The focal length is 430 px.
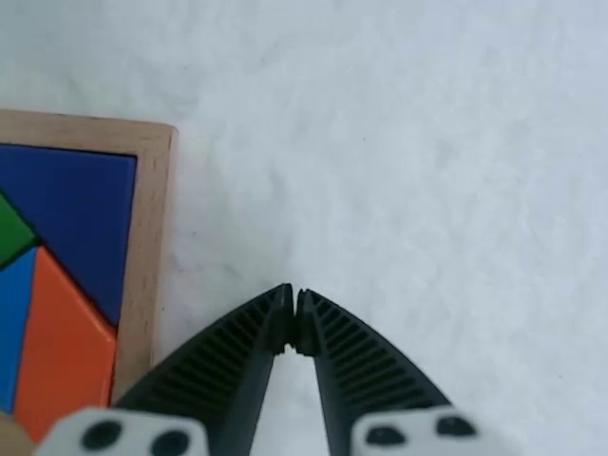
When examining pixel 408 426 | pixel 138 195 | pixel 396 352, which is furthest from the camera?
pixel 138 195

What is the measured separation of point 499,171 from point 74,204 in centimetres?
12.8

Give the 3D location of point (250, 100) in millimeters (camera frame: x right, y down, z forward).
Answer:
(-20, -40, 132)

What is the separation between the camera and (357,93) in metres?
0.135

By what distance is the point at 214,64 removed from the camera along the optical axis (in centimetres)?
13.2

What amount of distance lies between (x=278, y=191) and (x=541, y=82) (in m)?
0.092

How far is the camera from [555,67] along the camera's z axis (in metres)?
0.140

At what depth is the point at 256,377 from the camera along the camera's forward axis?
9.7 cm

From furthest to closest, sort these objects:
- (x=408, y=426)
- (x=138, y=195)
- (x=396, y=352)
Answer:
(x=138, y=195) > (x=396, y=352) > (x=408, y=426)

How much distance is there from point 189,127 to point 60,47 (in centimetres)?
4.5

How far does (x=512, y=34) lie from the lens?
13.9 centimetres

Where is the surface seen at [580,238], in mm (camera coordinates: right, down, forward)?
(87, 3, 140)

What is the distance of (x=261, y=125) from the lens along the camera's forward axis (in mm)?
133

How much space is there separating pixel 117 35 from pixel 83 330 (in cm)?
8.7

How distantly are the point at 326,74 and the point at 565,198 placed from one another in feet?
0.285

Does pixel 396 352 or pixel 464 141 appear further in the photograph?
pixel 464 141

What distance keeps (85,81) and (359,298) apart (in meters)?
0.106

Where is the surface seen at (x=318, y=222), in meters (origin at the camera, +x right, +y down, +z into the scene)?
(0.002, -0.002, 0.134)

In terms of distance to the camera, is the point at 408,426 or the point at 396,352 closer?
the point at 408,426

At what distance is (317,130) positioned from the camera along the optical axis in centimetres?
13.4

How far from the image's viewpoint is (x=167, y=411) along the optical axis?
0.080 metres

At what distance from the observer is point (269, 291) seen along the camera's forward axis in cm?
12.1
